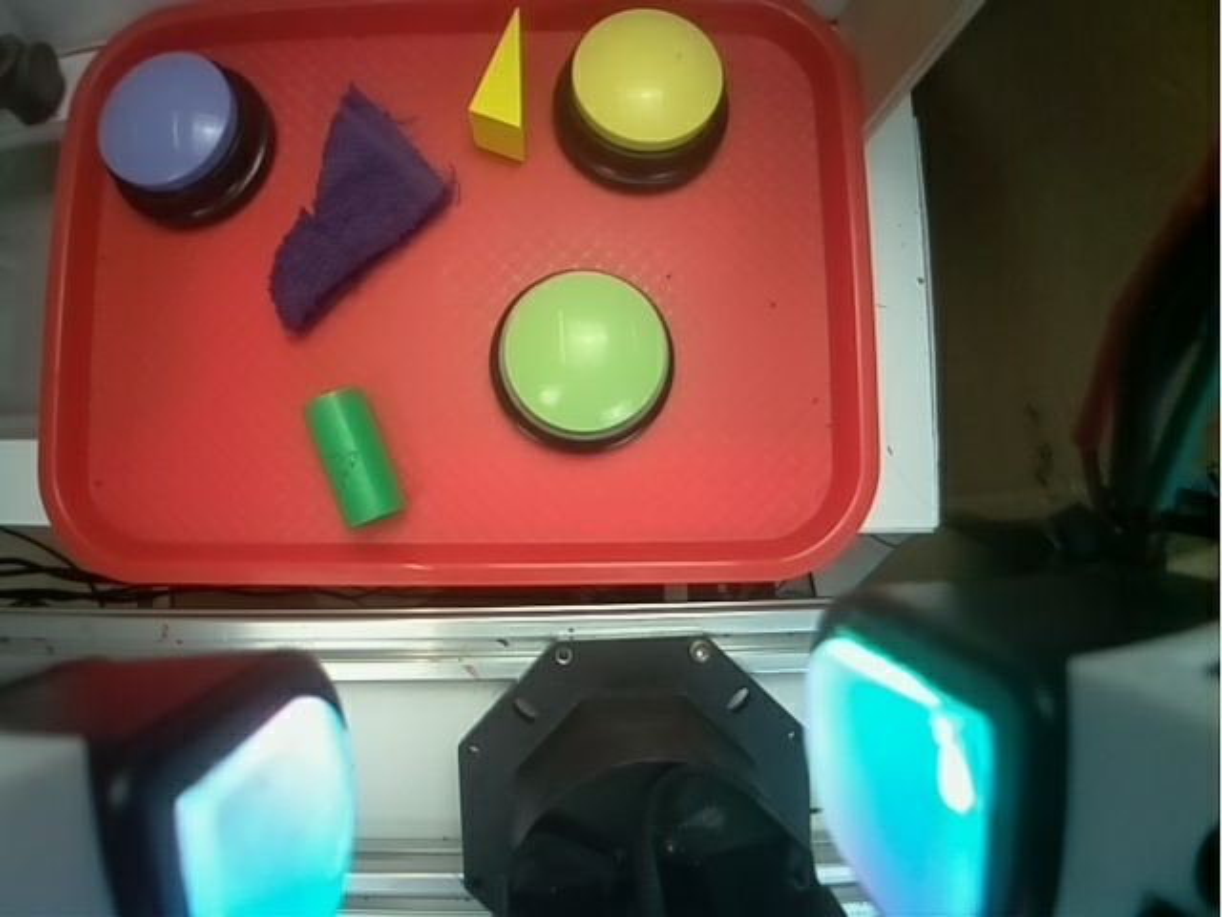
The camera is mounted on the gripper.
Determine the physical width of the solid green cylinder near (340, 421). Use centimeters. It's about 2.6 centimeters across.
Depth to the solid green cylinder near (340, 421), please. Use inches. Close to 10.7 inches.
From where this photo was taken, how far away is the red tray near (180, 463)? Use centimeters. 29.7 centimeters or so.
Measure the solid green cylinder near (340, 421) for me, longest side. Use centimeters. It comes to about 5.9 centimeters.
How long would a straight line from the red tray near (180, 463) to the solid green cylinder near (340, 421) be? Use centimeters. Best guess: 9.4 centimeters.
